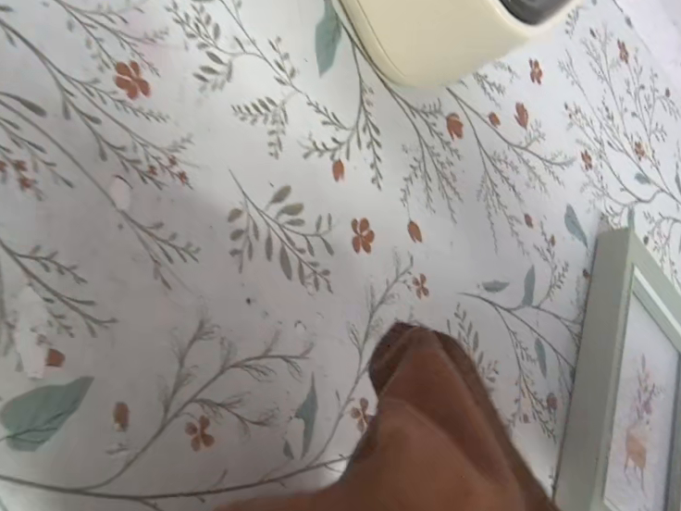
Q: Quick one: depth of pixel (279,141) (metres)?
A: 0.274 m
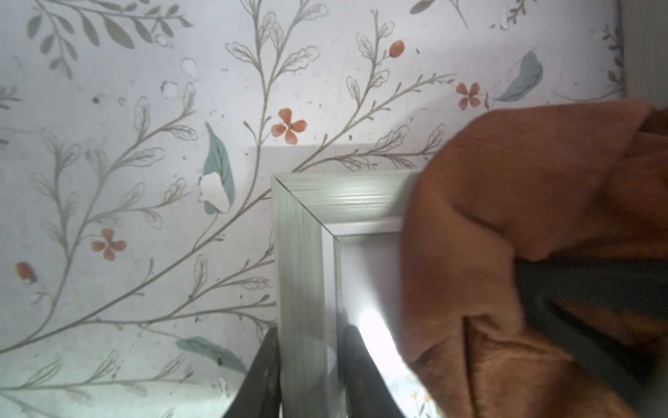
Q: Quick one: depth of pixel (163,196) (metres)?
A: 0.099 m
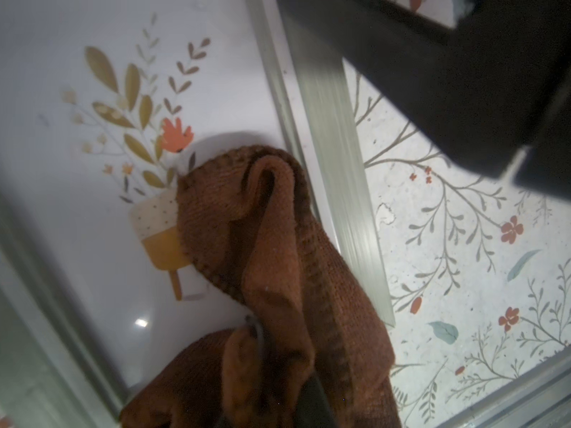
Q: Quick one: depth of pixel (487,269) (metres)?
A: 0.156 m
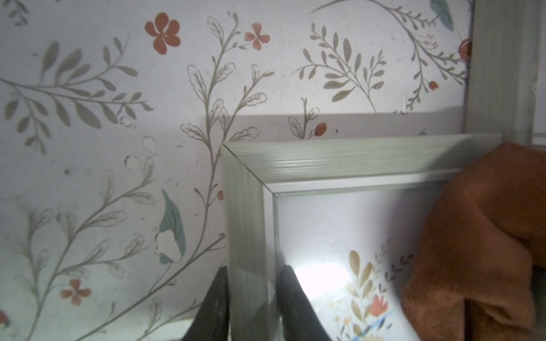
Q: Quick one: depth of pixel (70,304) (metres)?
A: 0.092 m
